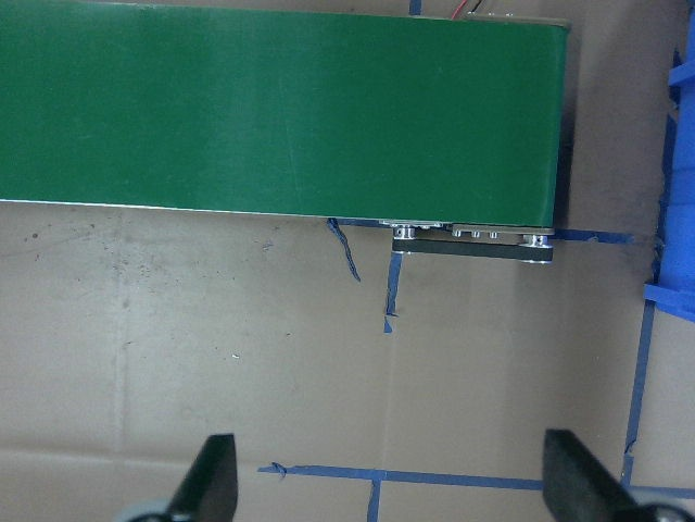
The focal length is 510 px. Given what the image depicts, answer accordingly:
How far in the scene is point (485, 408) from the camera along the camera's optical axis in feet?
1.559

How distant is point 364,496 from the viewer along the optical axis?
0.483 meters

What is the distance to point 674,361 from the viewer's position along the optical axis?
471 millimetres

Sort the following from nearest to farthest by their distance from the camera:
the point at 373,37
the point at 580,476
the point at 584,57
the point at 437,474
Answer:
the point at 580,476 < the point at 373,37 < the point at 584,57 < the point at 437,474

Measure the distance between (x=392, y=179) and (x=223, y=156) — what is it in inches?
5.11

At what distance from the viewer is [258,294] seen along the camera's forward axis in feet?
1.528

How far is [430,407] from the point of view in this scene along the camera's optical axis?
475mm

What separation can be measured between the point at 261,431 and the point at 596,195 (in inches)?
14.90

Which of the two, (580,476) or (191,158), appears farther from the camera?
(191,158)

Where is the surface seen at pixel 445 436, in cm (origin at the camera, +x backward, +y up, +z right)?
(-47.8, -16.6, 9.1)

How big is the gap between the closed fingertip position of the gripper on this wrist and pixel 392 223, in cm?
25.3

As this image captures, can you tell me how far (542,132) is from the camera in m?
0.383

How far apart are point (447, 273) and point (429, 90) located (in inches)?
6.50

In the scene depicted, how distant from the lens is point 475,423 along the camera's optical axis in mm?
477

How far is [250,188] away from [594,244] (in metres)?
0.311

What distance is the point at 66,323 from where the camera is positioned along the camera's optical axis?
0.469m

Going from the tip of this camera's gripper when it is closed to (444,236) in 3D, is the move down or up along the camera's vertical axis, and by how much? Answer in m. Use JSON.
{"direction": "up", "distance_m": 0.077}

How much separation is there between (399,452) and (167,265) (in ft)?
0.913

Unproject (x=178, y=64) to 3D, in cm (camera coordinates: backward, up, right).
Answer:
(-37.8, 14.7, -12.8)

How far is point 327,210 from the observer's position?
1.263 ft

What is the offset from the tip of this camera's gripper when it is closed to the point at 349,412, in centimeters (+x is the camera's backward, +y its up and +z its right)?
(-31.6, -8.5, -1.2)

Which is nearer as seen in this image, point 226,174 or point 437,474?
point 226,174

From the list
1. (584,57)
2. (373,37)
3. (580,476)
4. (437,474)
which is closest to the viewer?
(580,476)

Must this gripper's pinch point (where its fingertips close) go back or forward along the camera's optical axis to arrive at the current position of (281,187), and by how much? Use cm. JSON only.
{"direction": "forward", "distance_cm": 22.4}

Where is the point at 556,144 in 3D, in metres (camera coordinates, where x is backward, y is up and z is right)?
(-0.385, 0.089, 0.158)

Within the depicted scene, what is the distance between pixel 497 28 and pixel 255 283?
0.950 feet

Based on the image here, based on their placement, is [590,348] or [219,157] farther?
[590,348]
